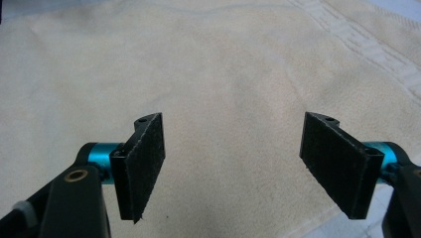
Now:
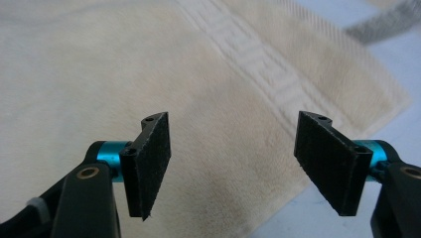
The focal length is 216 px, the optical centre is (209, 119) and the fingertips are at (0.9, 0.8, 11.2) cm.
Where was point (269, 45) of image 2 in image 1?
[386, 45]
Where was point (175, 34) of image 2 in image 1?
[306, 31]
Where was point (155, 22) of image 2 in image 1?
[287, 21]
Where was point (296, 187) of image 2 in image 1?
out of view
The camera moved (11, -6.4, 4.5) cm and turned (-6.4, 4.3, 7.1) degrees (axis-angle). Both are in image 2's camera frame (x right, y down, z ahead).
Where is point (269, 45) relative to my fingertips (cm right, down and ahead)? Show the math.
In image 1: (386, 45)
Lens distortion: small
With the camera's turn undone = (386, 45) rotated by (6.4, -4.3, -7.1) degrees = (357, 1)
Shift in x = 357 - 269 = 88 px
Pixels from centre = 357 - 209 = 148 px
Depth = (focal length × move right - pixels from centre × move ahead) / shift = (216 × 11 - 148 × 4.5) / 88 = (2376 - 666) / 88 = 1710 / 88 = 19.4 cm
Right of the camera = (x - centre x) × depth / focal length = (269 - 209) × 19.4 / 216 = 5.4 cm
Down from the camera = (y - centre y) × depth / focal length = (45 - 119) × 19.4 / 216 = -6.6 cm
Offset = (right, down, depth) - fingertips = (5.4, -6.6, 19.4) - (0.9, 0.8, 11.2) = (4.5, -7.4, 8.2) cm
Between the fingers? no
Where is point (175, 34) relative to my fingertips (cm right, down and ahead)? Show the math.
In image 1: (306, 31)
Lens distortion: small
With the camera's turn undone = (306, 31) rotated by (6.4, -4.3, -7.1) degrees = (279, -6)
Shift in x = 279 - 175 = 104 px
Pixels from centre = 279 - 209 = 70 px
Depth = (focal length × move right - pixels from centre × move ahead) / shift = (216 × 11 - 70 × 4.5) / 104 = (2376 - 315) / 104 = 2061 / 104 = 19.8 cm
Right of the camera = (x - centre x) × depth / focal length = (175 - 209) × 19.8 / 216 = -3.1 cm
Down from the camera = (y - centre y) × depth / focal length = (34 - 119) × 19.8 / 216 = -7.8 cm
Offset = (right, down, depth) - fingertips = (-3.1, -7.8, 19.8) - (0.9, 0.8, 11.2) = (-4.0, -8.6, 8.6) cm
Between the fingers? no
